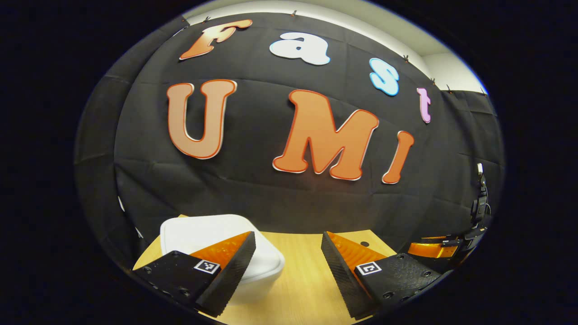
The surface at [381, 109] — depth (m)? 0.489 metres.
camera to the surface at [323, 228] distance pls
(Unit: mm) 692 millimetres.
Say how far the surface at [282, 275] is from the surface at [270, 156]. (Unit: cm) 53.4 centimetres.
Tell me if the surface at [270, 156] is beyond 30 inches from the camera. No.
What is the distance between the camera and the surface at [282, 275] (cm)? 41.3 centimetres.
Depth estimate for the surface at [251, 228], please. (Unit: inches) 13.4 inches.
